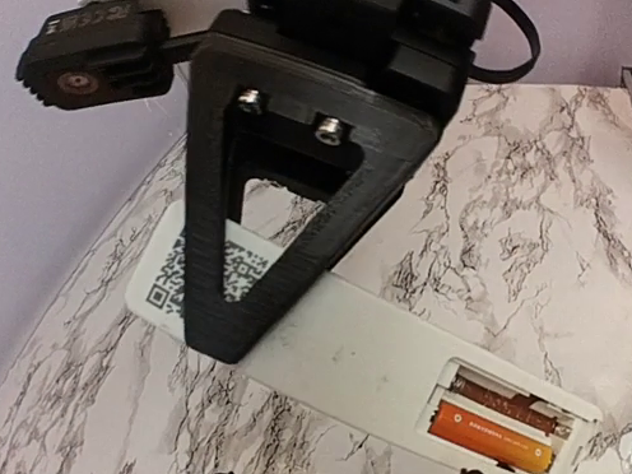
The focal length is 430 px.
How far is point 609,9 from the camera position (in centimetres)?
40.0

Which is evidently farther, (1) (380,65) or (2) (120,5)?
(2) (120,5)

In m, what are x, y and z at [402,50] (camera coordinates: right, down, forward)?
(0.019, -0.044, 0.092)

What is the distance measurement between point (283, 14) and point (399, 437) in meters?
0.112

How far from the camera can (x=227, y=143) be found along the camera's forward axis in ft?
0.351

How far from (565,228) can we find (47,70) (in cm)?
36.4

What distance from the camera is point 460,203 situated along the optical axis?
15.16 inches

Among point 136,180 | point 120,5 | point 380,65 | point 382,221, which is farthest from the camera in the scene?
point 136,180

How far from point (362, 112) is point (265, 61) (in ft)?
0.088

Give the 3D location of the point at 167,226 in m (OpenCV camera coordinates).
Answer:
(-0.041, -0.003, 0.113)

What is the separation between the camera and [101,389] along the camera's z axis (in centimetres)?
39.4

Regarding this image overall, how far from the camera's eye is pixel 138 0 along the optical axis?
11.9 cm

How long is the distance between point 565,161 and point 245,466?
39.7 cm

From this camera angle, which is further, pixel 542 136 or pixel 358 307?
pixel 542 136

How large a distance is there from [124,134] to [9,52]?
0.249m

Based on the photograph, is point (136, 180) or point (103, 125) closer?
point (103, 125)

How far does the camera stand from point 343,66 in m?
0.100

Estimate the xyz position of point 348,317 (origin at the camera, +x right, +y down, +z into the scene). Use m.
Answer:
(0.008, 0.021, 0.110)

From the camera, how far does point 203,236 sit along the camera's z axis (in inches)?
4.14

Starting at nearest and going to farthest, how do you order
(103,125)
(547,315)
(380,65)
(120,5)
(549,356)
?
(380,65) → (120,5) → (549,356) → (547,315) → (103,125)

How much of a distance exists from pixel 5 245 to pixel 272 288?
0.602m

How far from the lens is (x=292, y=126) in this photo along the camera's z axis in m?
0.104

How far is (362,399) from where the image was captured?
107mm
